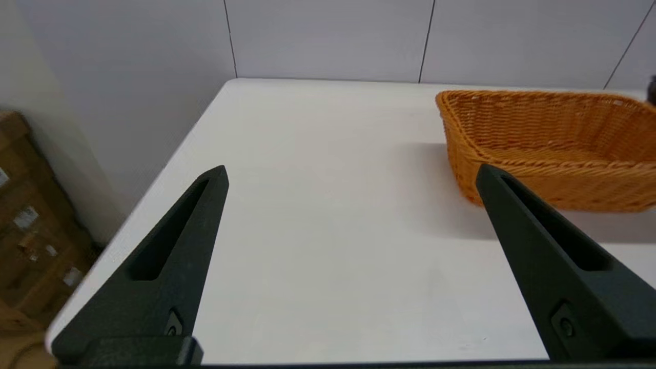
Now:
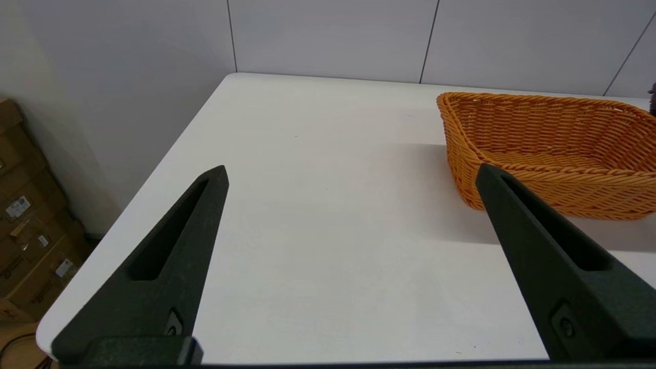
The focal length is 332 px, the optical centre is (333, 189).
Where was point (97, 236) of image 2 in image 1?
[104, 244]
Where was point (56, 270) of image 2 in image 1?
[64, 279]
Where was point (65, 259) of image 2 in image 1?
[73, 267]
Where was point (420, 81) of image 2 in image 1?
[419, 80]
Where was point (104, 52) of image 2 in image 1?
[106, 62]
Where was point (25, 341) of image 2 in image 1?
[36, 349]
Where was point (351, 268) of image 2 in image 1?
[354, 268]
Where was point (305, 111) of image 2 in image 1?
[304, 114]
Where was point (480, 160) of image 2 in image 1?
[480, 157]
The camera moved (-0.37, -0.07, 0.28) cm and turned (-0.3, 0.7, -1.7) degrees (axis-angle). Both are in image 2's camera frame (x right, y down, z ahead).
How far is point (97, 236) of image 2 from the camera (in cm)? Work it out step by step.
Match in image 1: (104, 244)
Lens distortion: small
Without the rotation = (104, 244) rotated by (0.3, -0.7, 1.7) degrees = (97, 236)
Parallax in x = 97 - 97 = 0 px, too small to triangulate
Estimated depth ≈ 121.8 cm
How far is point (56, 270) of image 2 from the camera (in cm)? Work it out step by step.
Match in image 1: (64, 279)
Lens distortion: small
Without the rotation = (64, 279) rotated by (0.3, -0.7, 1.7) degrees = (55, 270)
Parallax in x = 55 - 56 = -1 px, too small to triangulate
Estimated depth ≈ 107.4 cm
